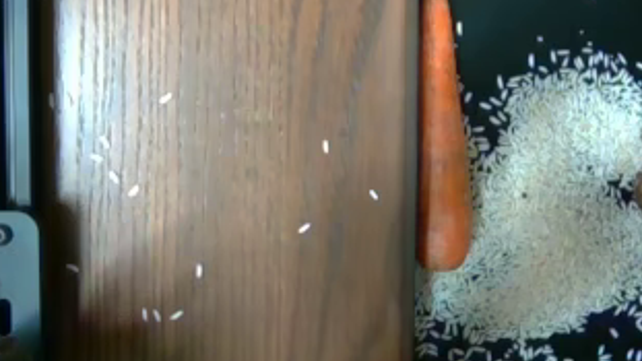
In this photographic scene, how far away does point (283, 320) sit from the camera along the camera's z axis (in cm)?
33.4

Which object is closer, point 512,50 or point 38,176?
point 38,176

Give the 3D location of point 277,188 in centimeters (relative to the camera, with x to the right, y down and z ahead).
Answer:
(-2.0, 0.3, 32.4)

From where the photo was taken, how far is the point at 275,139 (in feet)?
1.050

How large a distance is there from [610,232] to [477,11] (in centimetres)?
13.8

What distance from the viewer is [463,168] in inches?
12.35

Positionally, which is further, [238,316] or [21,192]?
[238,316]

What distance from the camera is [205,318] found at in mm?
328

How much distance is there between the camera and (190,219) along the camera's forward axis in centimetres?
31.9

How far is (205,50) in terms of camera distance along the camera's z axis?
0.308 meters

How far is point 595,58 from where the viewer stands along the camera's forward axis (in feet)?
1.106

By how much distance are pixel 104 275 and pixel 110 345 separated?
0.034m

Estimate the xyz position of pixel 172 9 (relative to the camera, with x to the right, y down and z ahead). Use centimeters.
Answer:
(-6.7, -7.8, 30.3)

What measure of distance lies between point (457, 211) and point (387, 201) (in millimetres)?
38

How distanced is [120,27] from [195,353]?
0.157 meters

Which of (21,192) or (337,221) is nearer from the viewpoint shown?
(21,192)

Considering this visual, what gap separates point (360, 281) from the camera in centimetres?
33.7

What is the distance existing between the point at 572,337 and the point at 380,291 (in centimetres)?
11.0

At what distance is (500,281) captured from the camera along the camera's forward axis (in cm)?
34.5

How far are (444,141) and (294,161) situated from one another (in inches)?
2.84

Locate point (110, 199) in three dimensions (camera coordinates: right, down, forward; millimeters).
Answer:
(-96, 8, 312)
